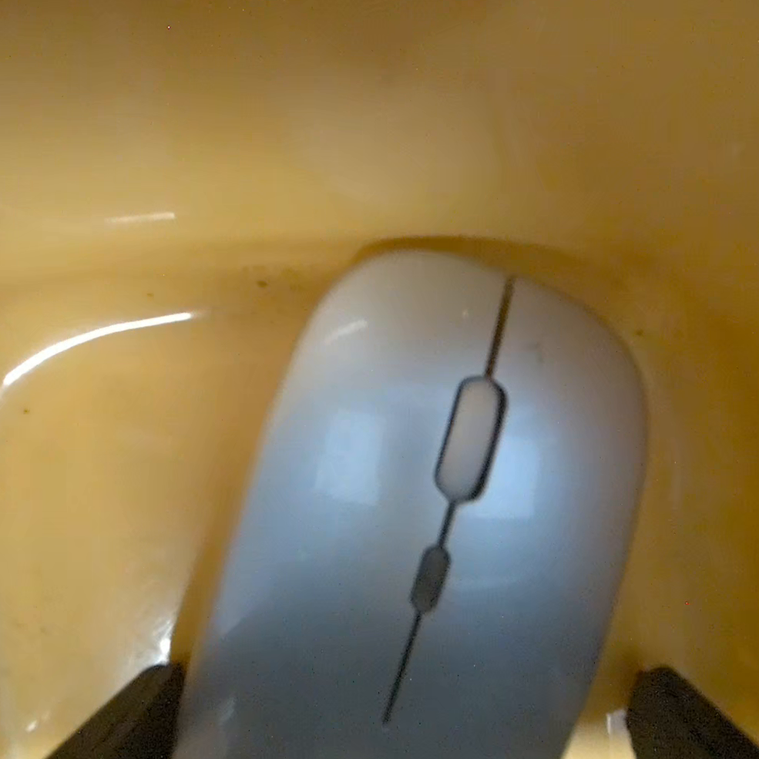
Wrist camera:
The horizontal and vertical correction to target the mouse is 0.4 cm left and 2.1 cm up.
In camera coordinates, the mouse has a depth of 7.6 cm.
